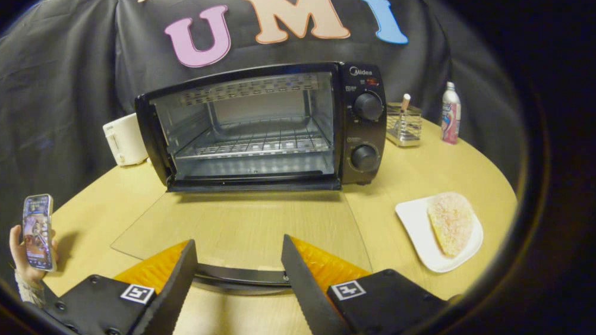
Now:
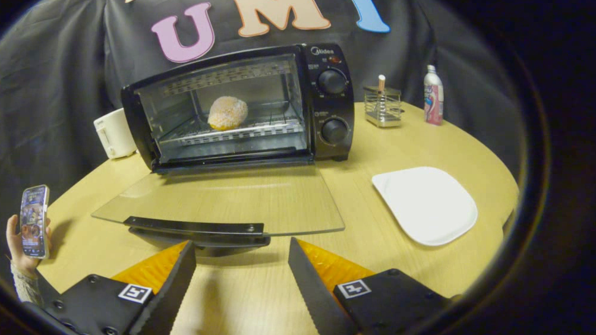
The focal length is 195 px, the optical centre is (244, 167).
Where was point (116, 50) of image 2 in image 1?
[128, 51]
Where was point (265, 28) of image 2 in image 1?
[283, 35]
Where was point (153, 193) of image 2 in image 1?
[168, 212]
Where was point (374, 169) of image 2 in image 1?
[396, 195]
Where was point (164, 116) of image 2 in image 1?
[181, 129]
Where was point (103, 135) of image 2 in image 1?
[112, 141]
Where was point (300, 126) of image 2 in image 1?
[324, 147]
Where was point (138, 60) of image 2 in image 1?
[150, 63]
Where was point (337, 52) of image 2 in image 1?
[376, 74]
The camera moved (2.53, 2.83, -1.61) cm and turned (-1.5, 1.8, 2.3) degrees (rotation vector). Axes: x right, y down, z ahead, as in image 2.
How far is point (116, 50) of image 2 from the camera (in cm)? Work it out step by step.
Same point in image 1: (128, 51)
Lens distortion: too large to triangulate
Depth by eye: about 63.8 cm
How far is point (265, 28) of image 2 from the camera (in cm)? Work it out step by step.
Same point in image 1: (283, 35)
Lens distortion: too large to triangulate
Depth by eye: about 52.1 cm
